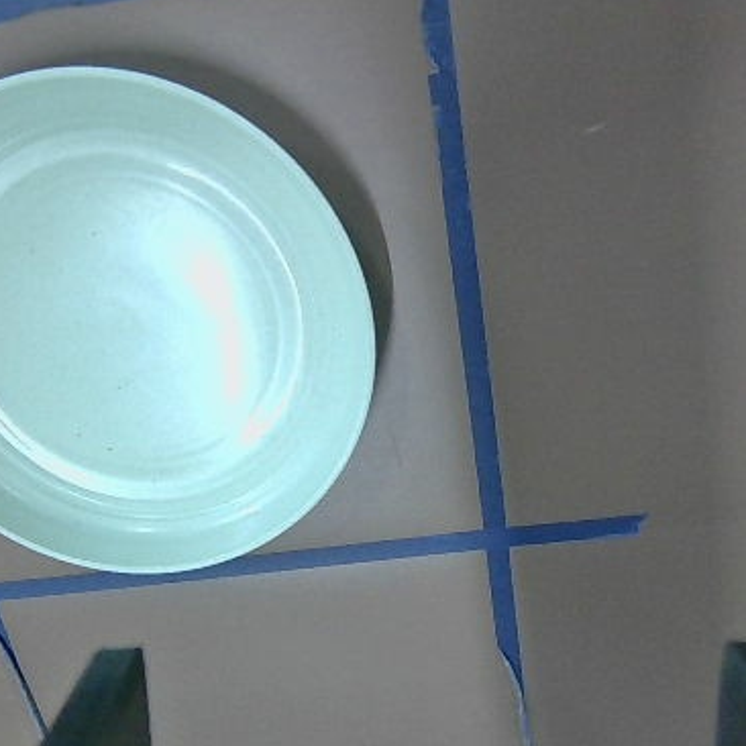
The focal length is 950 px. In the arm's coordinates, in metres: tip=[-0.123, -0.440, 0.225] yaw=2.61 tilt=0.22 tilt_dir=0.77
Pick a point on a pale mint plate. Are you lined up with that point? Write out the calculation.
Pale mint plate: at (113, 316)
Going straight down, the gripper lands at: (437, 298)
Offset right in the picture ≈ -0.126 m
Offset up in the picture ≈ -0.005 m
Picture right, in the arm's axes = (cos(yaw), sin(yaw)) = (cos(2.61), sin(2.61)) = (-0.862, 0.507)
Picture up, in the arm's axes = (-sin(yaw), cos(yaw)) = (-0.507, -0.862)
Move = offset right · picture right + offset up · picture up = -0.126 · (-0.862, 0.507) + (-0.005) · (-0.507, -0.862) = (0.111, -0.060) m
Target = tip + move = (-0.123, -0.440) + (0.111, -0.060) = (-0.012, -0.500) m
Distance to move = √(0.111² + (-0.060)²) = 0.126 m
Lined up (within 0.02 m)? 0.126 ≥ 0.02, so no
